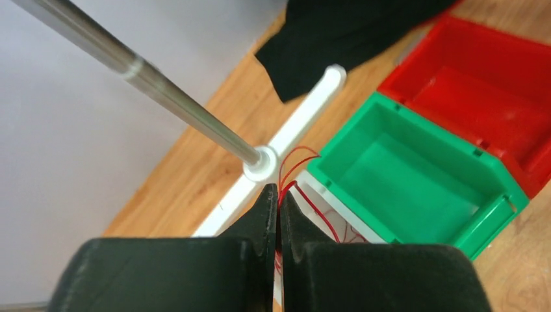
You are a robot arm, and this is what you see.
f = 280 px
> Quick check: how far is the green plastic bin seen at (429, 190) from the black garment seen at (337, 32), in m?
approximately 0.263 metres
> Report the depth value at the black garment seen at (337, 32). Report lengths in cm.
approximately 42.3 centimetres
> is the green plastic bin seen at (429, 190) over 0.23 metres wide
nope
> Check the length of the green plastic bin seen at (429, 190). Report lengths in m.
approximately 0.181 metres
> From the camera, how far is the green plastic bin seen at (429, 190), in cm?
approximately 33.0 centimetres
